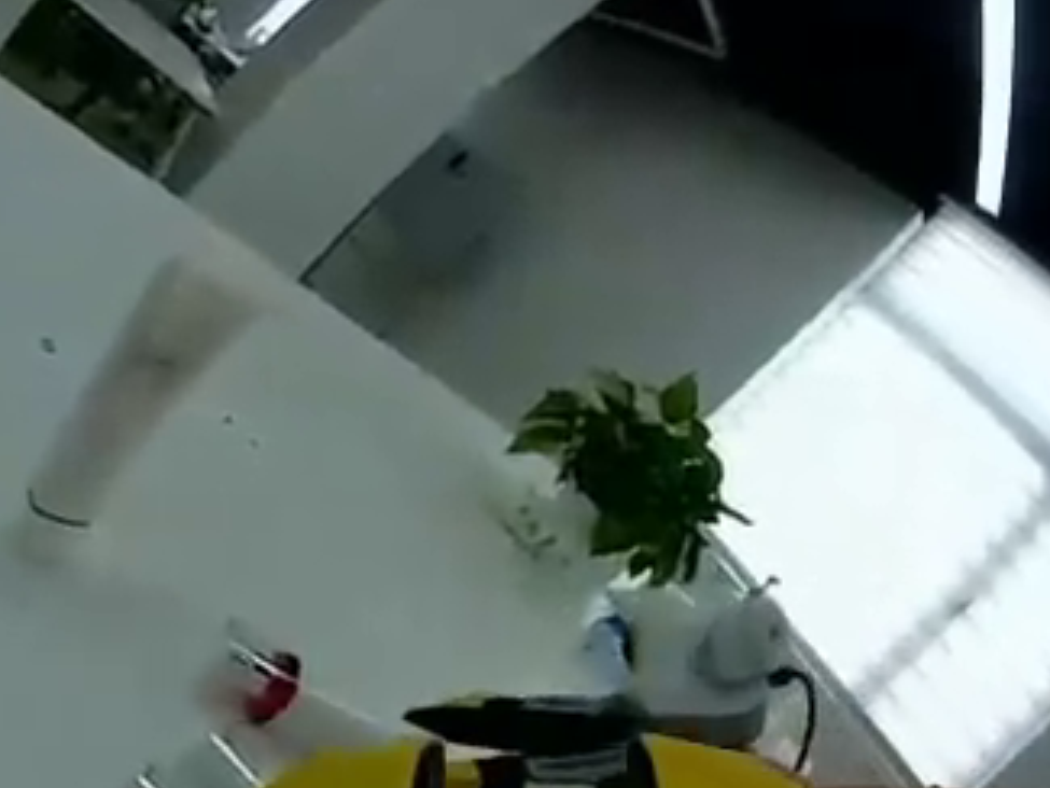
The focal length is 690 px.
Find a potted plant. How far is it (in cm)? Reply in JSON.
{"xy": [628, 463], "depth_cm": 107.8}
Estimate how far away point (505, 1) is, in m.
2.456
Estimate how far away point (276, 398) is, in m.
0.730
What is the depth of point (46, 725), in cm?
22.8
